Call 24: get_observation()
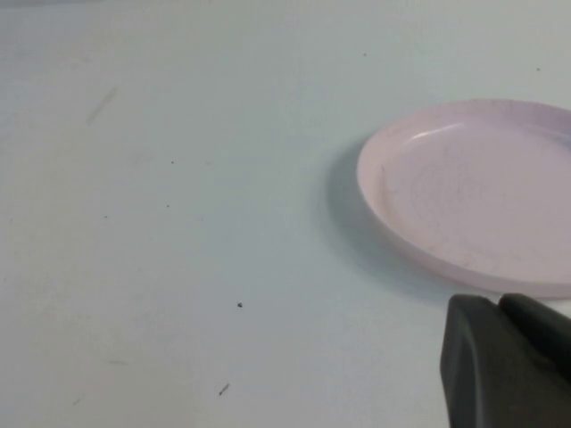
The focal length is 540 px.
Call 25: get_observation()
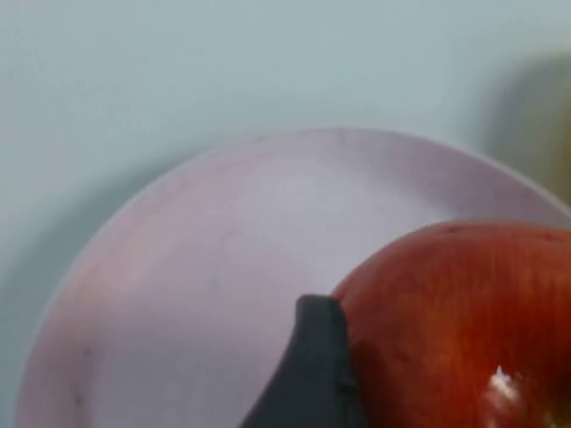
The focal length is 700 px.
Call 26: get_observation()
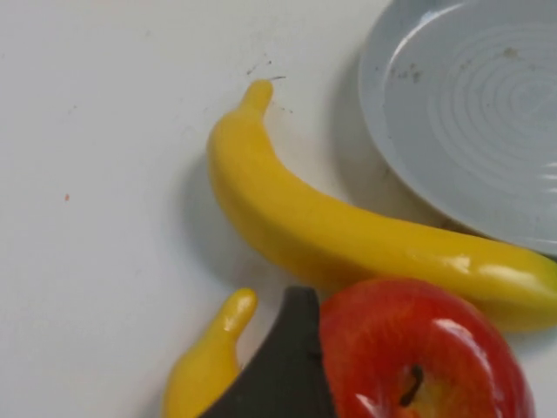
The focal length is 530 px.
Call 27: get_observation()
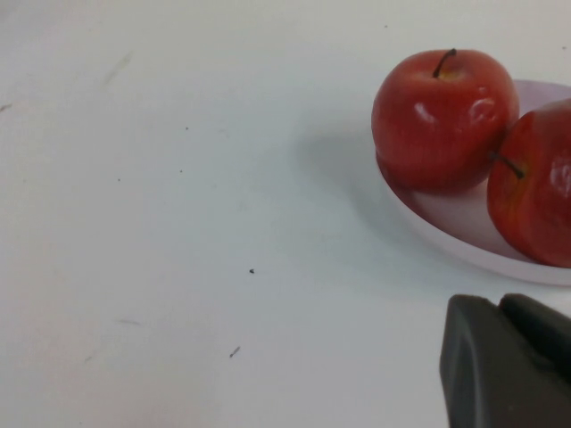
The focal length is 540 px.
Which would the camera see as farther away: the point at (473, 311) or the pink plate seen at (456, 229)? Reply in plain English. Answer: The pink plate seen at (456, 229) lies farther out.
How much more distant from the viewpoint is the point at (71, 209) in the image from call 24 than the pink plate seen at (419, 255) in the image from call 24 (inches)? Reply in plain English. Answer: Depth difference is 3.0 inches.
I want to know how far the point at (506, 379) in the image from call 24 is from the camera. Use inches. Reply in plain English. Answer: Its depth is about 3.0 inches.
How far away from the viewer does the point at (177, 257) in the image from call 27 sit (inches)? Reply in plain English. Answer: Depth: 12.0 inches.
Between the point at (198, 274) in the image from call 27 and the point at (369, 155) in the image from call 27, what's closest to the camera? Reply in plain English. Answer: Going with the point at (198, 274) in the image from call 27.
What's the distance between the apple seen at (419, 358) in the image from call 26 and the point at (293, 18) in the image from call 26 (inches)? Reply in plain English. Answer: I get 9.7 inches.
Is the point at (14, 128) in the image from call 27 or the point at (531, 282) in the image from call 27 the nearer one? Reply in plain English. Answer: It looks like the point at (531, 282) in the image from call 27 is nearer.
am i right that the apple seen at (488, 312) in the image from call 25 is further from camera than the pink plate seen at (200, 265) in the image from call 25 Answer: no
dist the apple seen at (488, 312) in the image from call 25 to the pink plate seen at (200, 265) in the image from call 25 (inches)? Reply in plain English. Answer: About 4.8 inches apart.
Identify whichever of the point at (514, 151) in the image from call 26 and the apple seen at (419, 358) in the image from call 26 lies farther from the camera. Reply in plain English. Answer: I'd go with the point at (514, 151) in the image from call 26.
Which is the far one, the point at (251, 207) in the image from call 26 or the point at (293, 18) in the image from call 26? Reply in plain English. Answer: The point at (293, 18) in the image from call 26 sits farther back.
